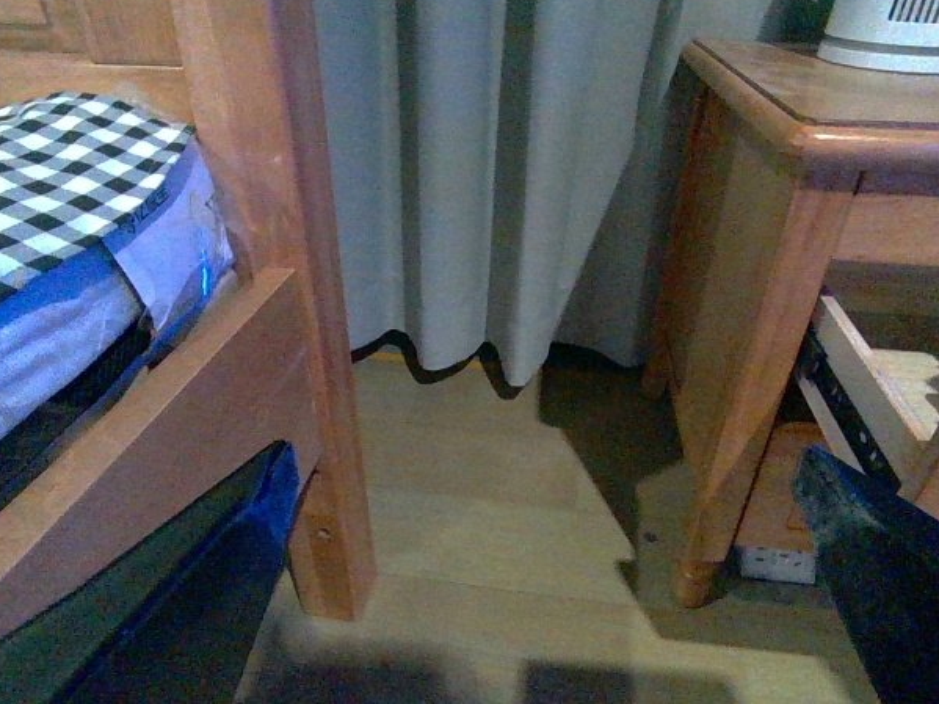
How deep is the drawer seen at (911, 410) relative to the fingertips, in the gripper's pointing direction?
19 cm
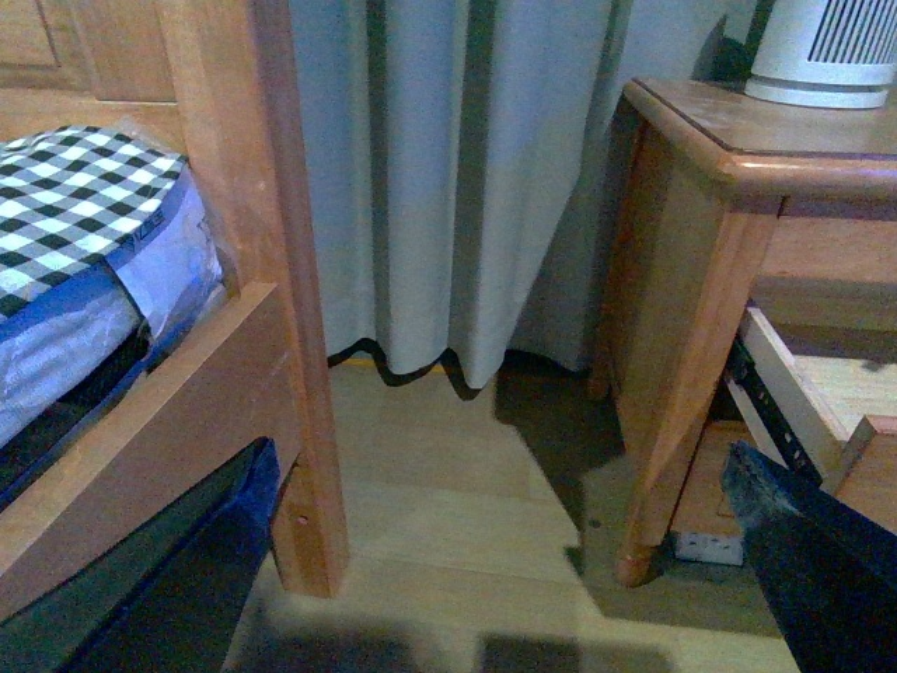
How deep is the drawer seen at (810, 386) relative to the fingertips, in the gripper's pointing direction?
21 cm
